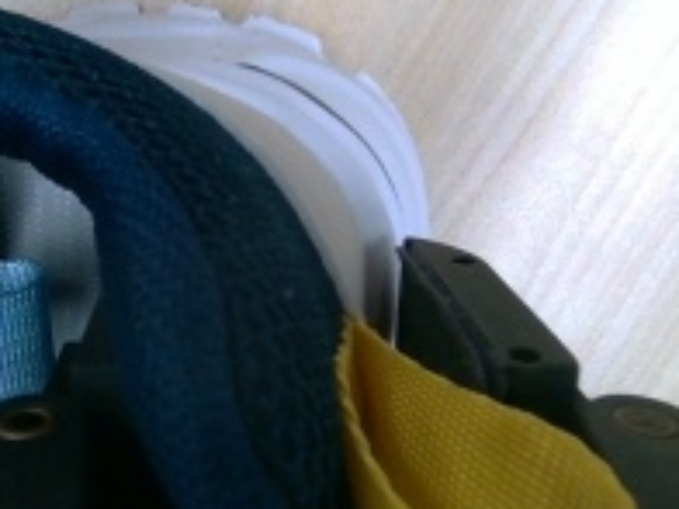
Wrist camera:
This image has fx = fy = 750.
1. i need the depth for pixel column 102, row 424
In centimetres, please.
7.6
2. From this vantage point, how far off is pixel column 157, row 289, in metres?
0.073
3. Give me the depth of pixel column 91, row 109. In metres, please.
0.076
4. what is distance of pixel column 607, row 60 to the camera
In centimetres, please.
16.0
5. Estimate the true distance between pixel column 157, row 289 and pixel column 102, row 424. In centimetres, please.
1.6
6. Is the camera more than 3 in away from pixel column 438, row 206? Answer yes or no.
Yes.
